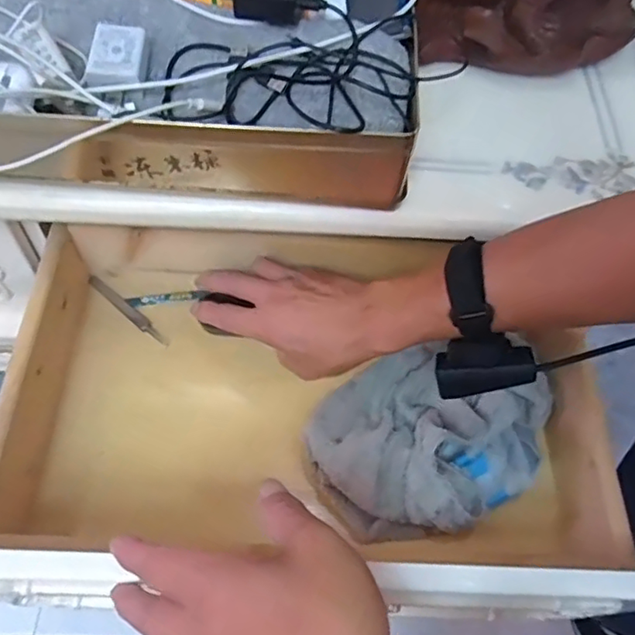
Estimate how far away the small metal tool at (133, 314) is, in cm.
57.5
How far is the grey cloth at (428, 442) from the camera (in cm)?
49.1
